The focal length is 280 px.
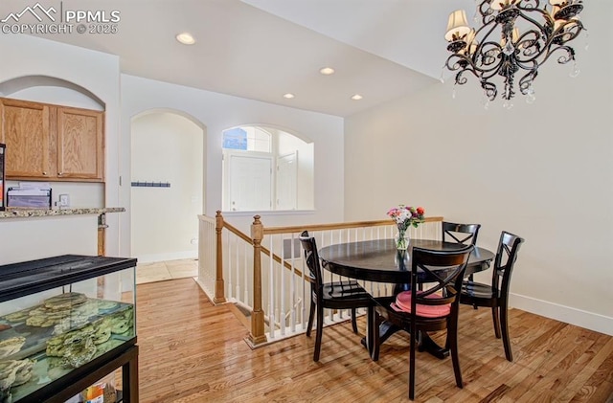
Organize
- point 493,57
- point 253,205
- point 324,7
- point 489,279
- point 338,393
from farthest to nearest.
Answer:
point 253,205 > point 489,279 > point 324,7 > point 493,57 > point 338,393

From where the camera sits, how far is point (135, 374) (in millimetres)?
1371

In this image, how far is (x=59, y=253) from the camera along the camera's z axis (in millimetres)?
1475

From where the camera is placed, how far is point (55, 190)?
10.3 ft

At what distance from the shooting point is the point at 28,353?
1.04 m

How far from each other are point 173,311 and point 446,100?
4.48m

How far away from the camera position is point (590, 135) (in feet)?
8.98

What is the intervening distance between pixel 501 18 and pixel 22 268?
3.11 meters

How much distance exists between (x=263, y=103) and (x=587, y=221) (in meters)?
4.59

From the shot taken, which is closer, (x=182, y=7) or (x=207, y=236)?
(x=182, y=7)

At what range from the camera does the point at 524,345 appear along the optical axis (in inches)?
95.8

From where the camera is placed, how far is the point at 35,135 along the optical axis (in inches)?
115

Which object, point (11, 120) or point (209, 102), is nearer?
point (11, 120)

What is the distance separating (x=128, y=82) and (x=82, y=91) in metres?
0.70

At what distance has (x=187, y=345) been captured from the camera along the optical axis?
2449mm

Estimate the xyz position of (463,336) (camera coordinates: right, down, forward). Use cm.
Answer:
(145, 125, 258)

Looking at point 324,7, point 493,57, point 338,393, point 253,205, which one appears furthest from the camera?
point 253,205

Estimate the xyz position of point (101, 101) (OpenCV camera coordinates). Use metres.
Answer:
(-2.41, -1.17, 3.27)

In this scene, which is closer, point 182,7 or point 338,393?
point 338,393

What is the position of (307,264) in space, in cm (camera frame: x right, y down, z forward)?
(1, 53, 233)

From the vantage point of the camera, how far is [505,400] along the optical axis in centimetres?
177

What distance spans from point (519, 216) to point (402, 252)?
5.88ft

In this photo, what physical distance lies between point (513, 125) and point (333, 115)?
10.5 ft
